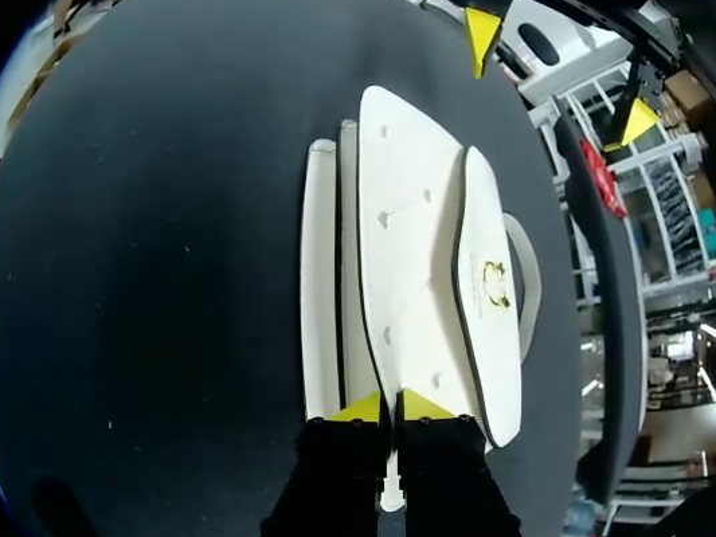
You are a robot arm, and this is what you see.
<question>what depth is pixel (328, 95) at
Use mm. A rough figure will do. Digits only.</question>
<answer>194</answer>
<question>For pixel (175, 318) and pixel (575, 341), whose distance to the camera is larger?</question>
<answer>pixel (575, 341)</answer>
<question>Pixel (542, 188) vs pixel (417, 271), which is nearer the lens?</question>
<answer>pixel (417, 271)</answer>
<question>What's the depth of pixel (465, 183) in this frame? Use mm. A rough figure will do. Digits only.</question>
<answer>147</answer>
